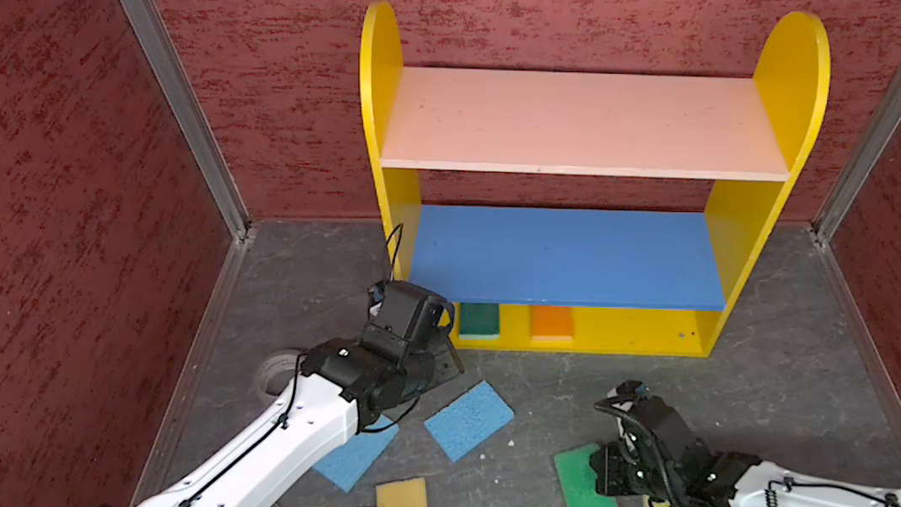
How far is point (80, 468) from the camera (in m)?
0.809
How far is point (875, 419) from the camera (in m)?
0.978
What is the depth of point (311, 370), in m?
0.561
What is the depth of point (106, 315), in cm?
86.2
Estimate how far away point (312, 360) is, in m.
0.570
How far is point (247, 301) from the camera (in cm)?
112.6
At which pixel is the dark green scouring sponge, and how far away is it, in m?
(479, 321), 1.056 m
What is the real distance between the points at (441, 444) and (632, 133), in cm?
52.5
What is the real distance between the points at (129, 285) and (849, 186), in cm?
126.4
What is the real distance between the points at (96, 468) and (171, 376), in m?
0.220
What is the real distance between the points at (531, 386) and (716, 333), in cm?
31.1
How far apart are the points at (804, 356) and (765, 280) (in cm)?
17.5
